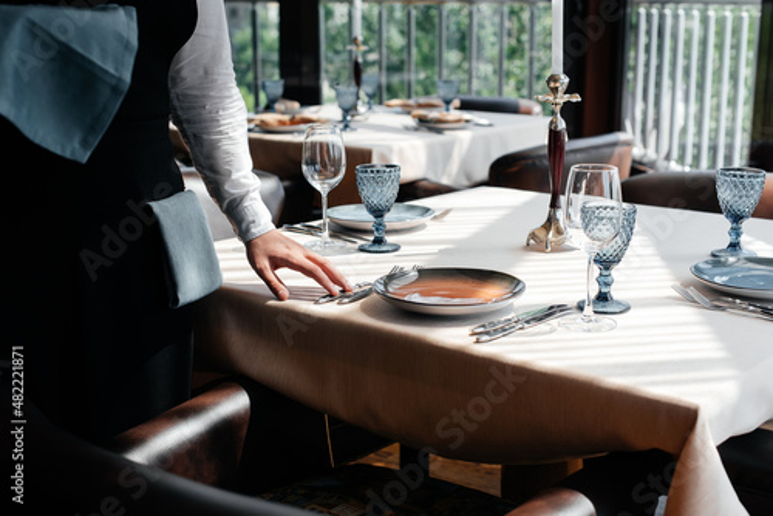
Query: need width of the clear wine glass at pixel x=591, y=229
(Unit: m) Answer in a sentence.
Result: To grasp the clear wine glass at pixel x=591, y=229, the gripper must open about 0.073 metres.
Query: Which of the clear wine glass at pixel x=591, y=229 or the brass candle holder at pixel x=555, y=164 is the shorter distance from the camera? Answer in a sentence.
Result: Of the clear wine glass at pixel x=591, y=229 and the brass candle holder at pixel x=555, y=164, the one in front from the camera's view is the clear wine glass.
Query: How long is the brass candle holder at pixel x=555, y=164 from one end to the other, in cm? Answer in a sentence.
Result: The real-world length of the brass candle holder at pixel x=555, y=164 comes to approximately 28.8 centimetres.
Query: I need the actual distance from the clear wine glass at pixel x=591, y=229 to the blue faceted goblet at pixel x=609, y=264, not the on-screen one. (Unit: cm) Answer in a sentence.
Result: The 3D distance between the clear wine glass at pixel x=591, y=229 and the blue faceted goblet at pixel x=609, y=264 comes to 10.2 centimetres.
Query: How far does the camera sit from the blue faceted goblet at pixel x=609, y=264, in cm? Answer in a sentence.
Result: In camera coordinates, the blue faceted goblet at pixel x=609, y=264 has a depth of 201.3 centimetres.
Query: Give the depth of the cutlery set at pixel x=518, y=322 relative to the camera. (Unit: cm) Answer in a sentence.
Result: The distance between the lens and the cutlery set at pixel x=518, y=322 is 194.6 centimetres.
